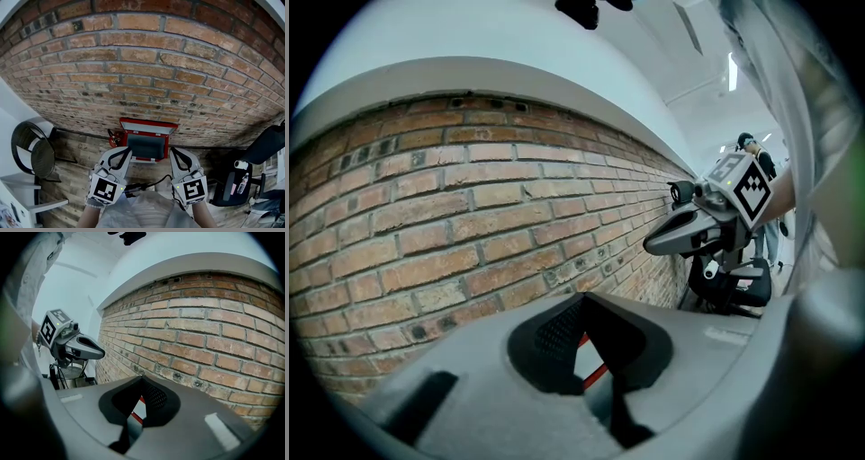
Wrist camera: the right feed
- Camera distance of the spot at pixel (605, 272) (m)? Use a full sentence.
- The distance from the camera to the spot at pixel (605, 272) is 0.456 m.
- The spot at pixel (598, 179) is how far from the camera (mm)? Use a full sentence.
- Looking through the camera, the spot at pixel (598, 179) is about 488 mm away.
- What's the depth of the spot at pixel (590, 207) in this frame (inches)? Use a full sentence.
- In camera coordinates, the spot at pixel (590, 207) has a depth of 17.5 in.
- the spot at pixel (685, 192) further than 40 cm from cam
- Yes.
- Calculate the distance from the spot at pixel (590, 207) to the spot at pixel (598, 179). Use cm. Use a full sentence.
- The 3D distance between the spot at pixel (590, 207) and the spot at pixel (598, 179) comes to 12.9 cm.
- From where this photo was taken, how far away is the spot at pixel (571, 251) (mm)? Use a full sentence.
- Seen from the camera, the spot at pixel (571, 251) lies at a depth of 382 mm.
